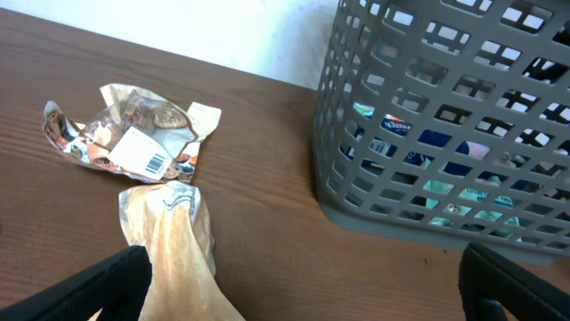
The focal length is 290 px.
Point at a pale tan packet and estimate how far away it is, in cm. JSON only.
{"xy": [163, 209], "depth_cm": 21.8}
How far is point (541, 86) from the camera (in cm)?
18.7
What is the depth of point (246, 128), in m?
0.429
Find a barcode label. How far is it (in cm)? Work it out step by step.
Location: (137, 154)
Opposite edges: (119, 142), (164, 171)
Span in the image = sqrt((164 - 119)^2 + (171 - 142)^2) = 54 px
Real span: about 4.8 cm
Depth = focal length * real span / span in the image = 290 * 4.8 / 54 = 25.8 cm
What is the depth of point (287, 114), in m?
0.498
